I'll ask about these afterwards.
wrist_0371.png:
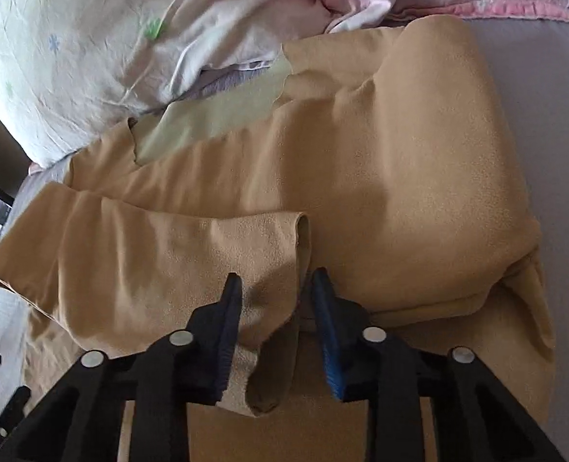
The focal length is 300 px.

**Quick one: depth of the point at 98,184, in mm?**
250

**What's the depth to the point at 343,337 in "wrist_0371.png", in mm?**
79

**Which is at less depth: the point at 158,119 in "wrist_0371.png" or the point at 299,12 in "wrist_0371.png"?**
point at 299,12 in "wrist_0371.png"

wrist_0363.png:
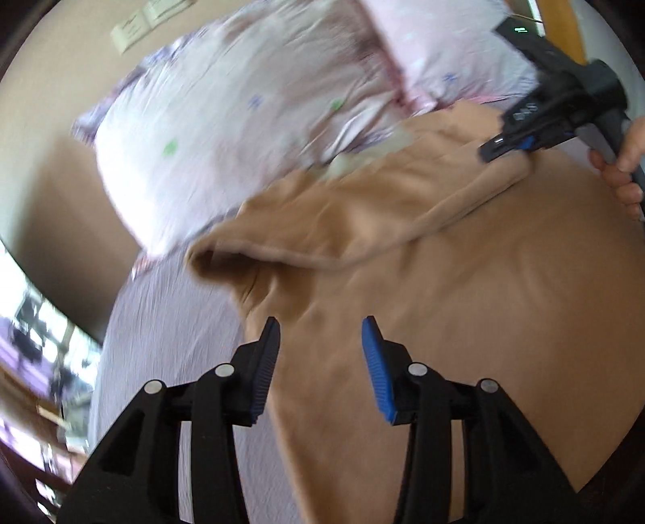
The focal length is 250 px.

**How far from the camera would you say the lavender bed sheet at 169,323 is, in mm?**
242

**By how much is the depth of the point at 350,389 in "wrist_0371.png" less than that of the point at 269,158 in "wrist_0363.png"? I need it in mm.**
232

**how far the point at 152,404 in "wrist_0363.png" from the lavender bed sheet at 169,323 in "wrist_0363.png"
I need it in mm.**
223

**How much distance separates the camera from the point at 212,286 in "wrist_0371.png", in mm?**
132

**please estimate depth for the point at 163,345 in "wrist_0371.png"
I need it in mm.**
73

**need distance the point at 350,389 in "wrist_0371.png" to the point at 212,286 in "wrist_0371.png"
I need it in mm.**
82

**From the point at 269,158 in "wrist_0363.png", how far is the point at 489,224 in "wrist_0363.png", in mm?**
266

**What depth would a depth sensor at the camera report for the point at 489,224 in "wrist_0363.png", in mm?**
162

